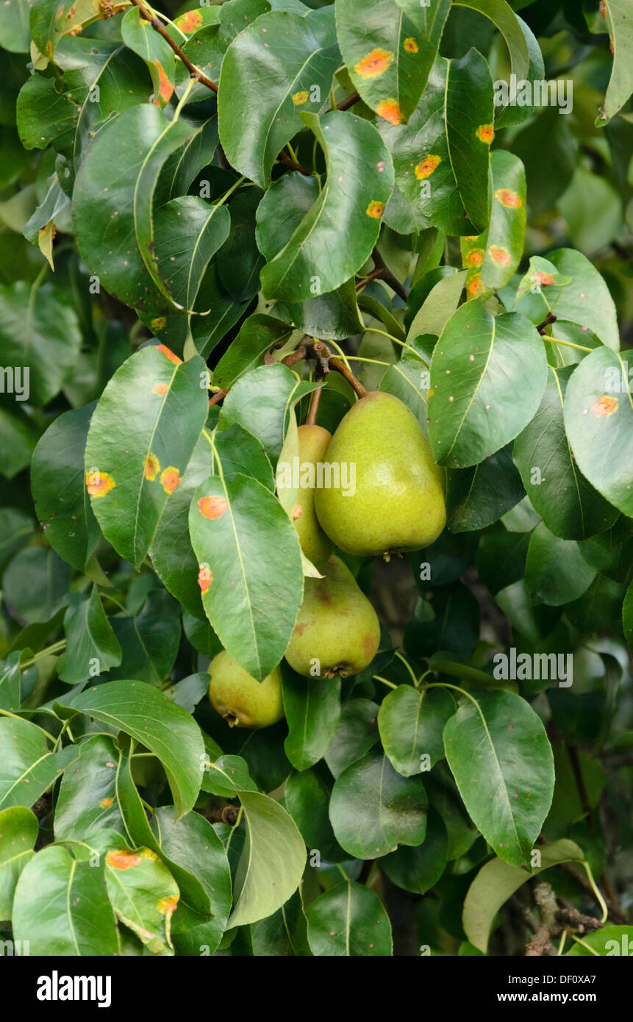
camera depth of the green leaf at (149, 445) (millimeters)	660
the green pear at (382, 480) depth (millimeters)	701
distance camera to pixel (415, 184) (millimeters)	707
true distance the green pear at (382, 480) to the green leaf at (149, 445) (millimeters)	119
measured depth of pixel (154, 706) (millimeters)	696
pixel (122, 860) z distance from camera (millimeters)	649
pixel (370, 792) camera depth (millimeters)	816
